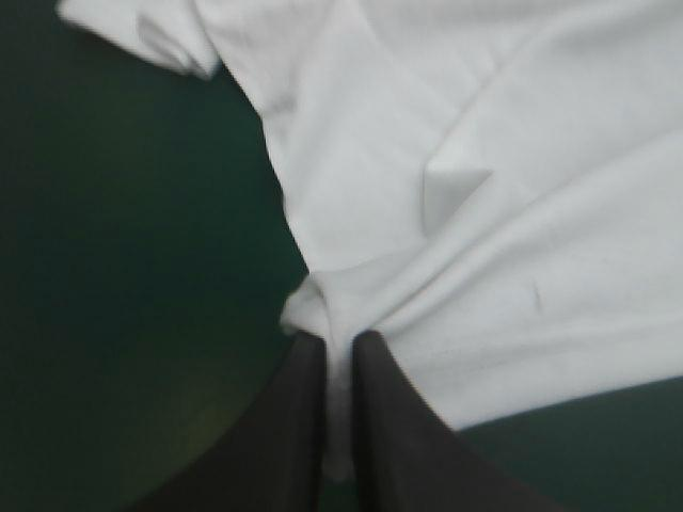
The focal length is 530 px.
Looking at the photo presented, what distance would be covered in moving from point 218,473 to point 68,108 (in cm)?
28.0

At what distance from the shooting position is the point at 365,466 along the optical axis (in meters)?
0.086

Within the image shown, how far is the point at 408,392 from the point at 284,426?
0.075 feet

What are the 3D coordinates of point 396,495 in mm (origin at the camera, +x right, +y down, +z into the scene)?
(7, 30, 61)

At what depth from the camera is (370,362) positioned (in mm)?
99

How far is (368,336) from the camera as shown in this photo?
11.2 cm

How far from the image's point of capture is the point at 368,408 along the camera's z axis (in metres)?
0.085

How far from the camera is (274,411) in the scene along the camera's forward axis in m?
0.083

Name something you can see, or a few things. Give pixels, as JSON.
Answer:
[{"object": "T-shirt", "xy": [480, 213]}]

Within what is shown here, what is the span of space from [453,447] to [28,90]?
1.024 ft

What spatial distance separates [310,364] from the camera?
0.098 meters

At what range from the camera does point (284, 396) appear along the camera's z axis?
0.087 meters

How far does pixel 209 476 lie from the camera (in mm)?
66

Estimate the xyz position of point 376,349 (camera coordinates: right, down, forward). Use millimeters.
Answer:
(8, 24, 105)

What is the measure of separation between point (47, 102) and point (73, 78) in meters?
0.020
